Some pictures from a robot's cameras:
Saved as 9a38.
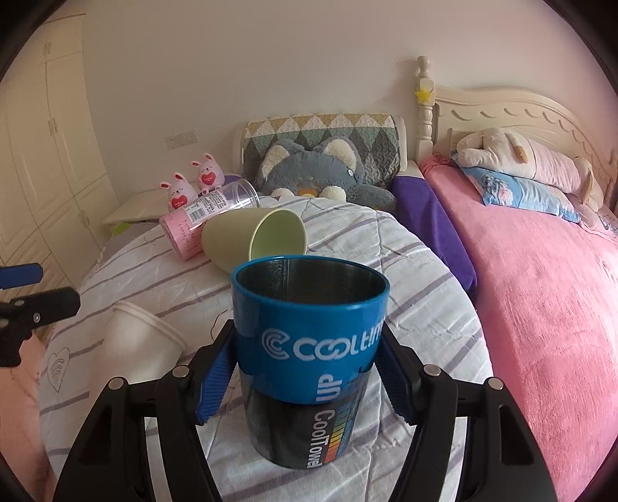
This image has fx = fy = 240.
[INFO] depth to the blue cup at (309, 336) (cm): 7.1
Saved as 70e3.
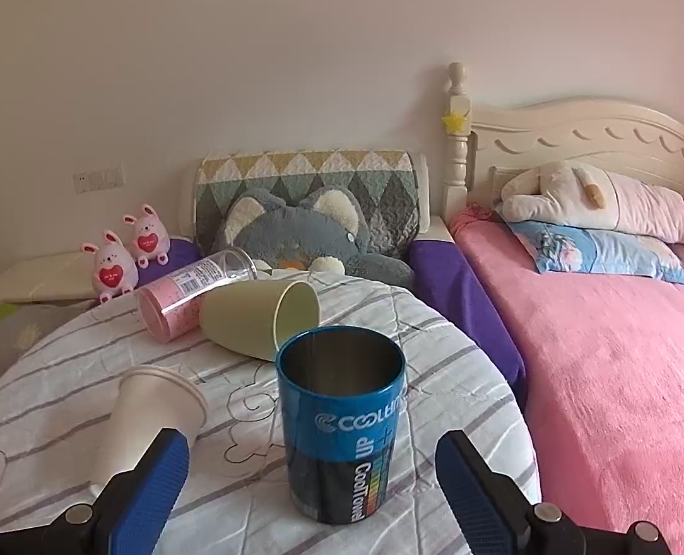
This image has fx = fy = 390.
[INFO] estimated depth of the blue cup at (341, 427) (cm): 17.2
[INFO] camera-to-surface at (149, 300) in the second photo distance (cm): 37.4
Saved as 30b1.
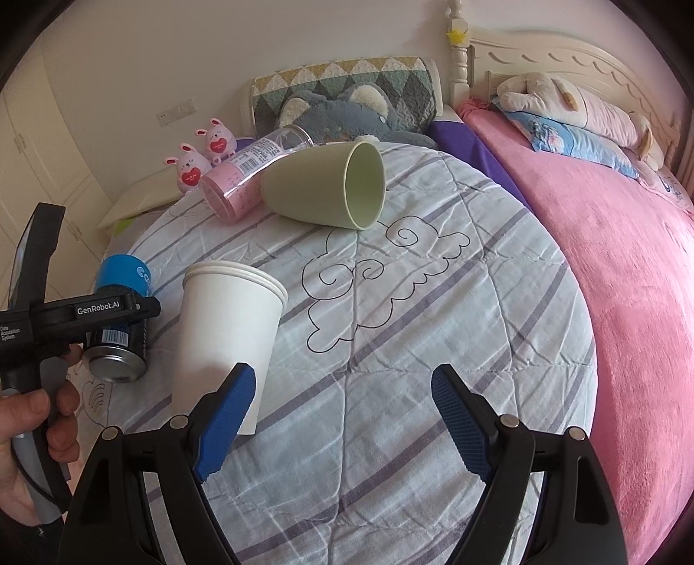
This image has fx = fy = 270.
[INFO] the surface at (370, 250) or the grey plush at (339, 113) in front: surface at (370, 250)
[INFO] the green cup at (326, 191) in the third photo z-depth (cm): 19.7
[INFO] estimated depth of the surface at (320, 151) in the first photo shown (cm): 80.9
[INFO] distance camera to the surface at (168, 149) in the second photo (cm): 127.4
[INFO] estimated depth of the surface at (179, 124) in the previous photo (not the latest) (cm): 123.7
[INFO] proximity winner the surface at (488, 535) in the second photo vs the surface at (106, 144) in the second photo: surface at (488, 535) in the second photo
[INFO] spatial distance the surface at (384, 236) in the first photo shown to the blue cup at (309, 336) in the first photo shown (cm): 24.3
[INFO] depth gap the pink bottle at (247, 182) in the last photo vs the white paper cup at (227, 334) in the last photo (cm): 11.5
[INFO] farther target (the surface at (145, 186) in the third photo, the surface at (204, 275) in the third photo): surface at (145, 186) in the third photo
